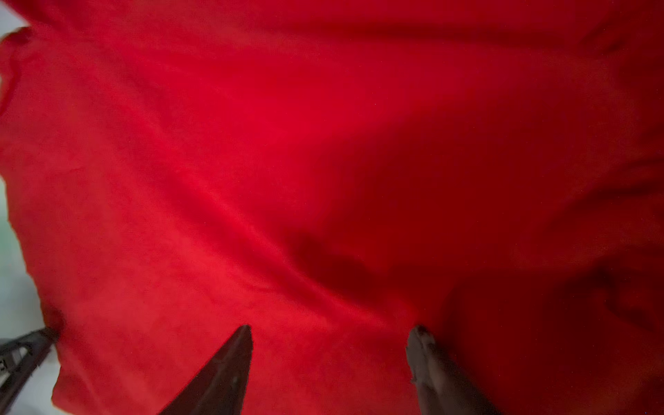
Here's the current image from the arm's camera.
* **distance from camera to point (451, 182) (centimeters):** 9
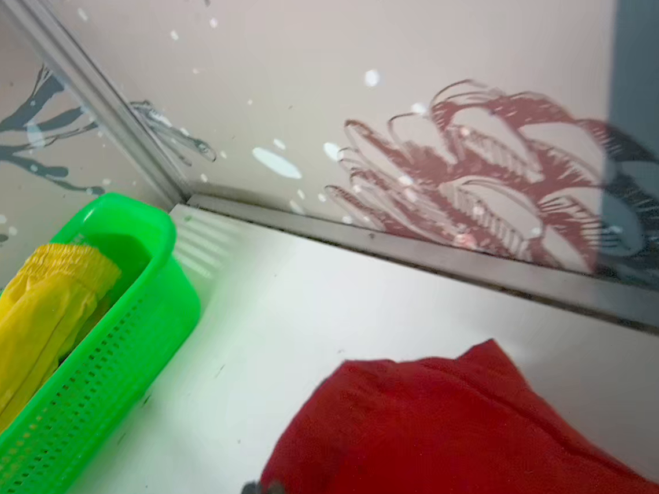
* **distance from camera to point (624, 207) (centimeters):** 25
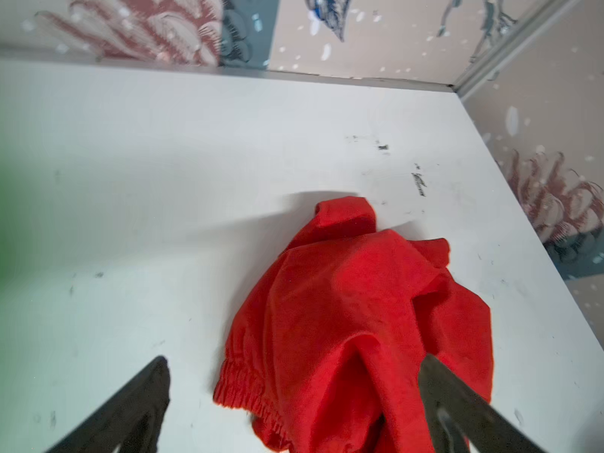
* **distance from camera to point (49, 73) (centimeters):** 29
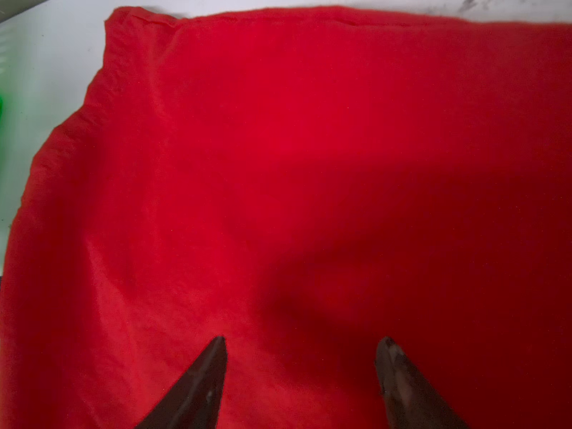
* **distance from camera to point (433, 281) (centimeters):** 9
